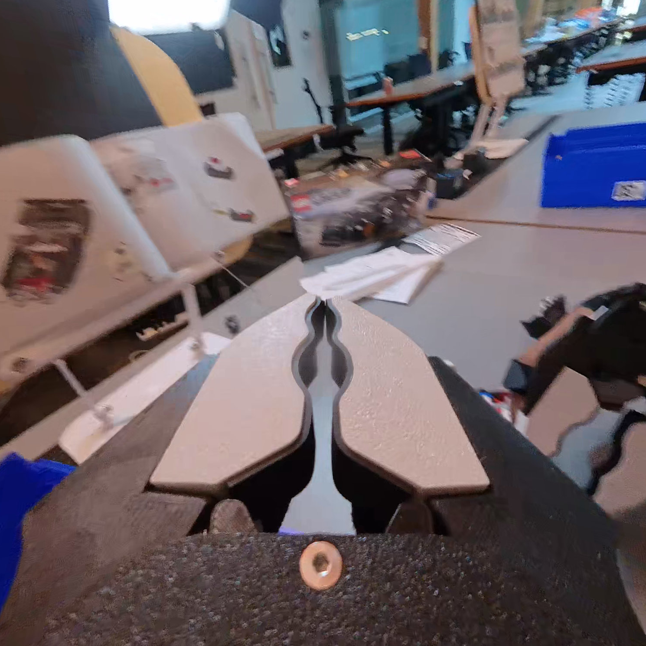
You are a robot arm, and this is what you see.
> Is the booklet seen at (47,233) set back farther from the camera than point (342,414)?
Yes
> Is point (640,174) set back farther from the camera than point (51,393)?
No
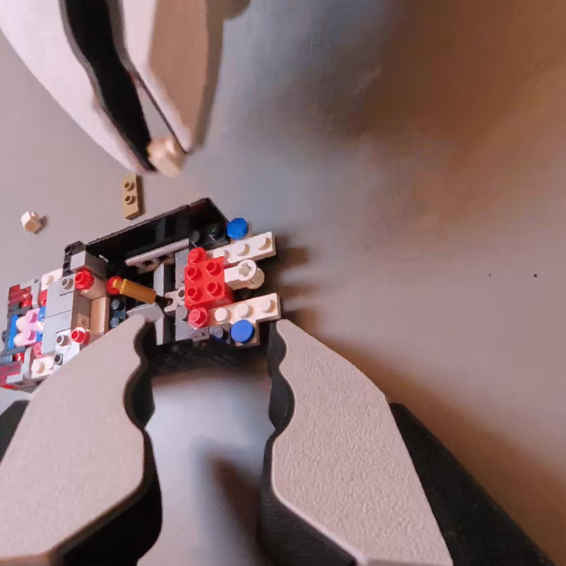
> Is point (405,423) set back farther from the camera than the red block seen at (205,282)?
No
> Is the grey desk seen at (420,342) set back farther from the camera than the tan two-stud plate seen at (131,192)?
No
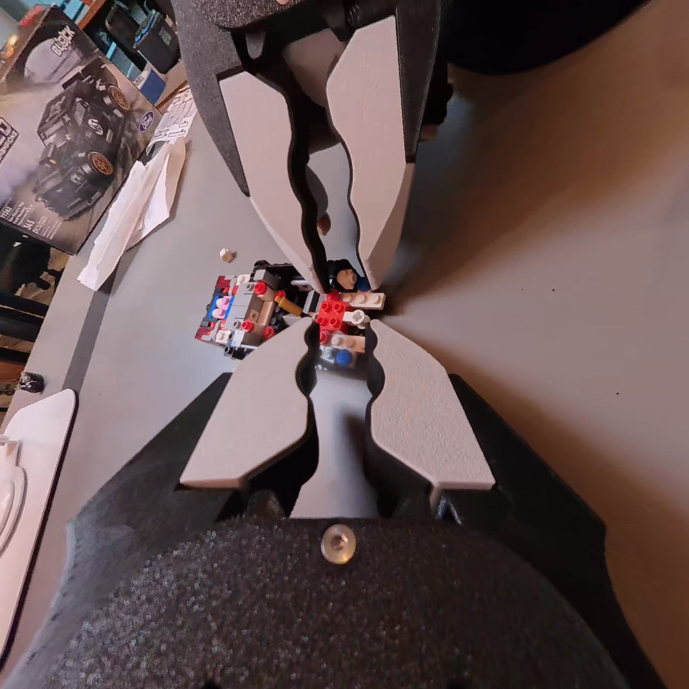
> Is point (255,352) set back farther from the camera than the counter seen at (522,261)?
No
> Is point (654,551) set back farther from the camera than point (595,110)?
No
